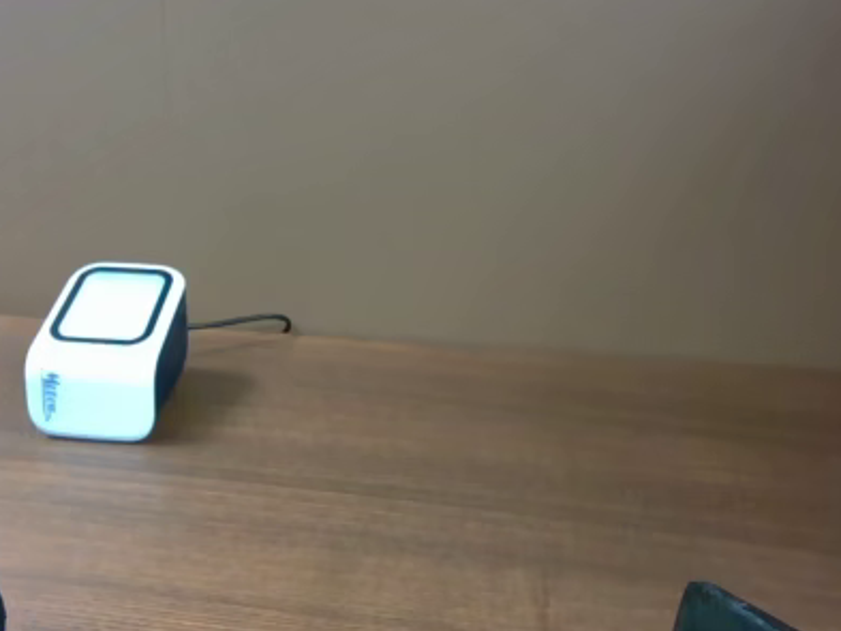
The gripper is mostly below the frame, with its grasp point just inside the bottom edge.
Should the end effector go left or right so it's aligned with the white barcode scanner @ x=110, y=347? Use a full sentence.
Relative to my fingers, the white barcode scanner @ x=110, y=347 is on my left.
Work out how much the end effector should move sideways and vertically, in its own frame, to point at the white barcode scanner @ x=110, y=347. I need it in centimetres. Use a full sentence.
The in-plane displacement from the gripper axis to the white barcode scanner @ x=110, y=347 amounts to 15.2 cm to the left and 11.0 cm down.
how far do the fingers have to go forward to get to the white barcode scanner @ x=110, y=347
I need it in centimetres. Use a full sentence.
The axial distance from the jaws to the white barcode scanner @ x=110, y=347 is 34.4 cm.
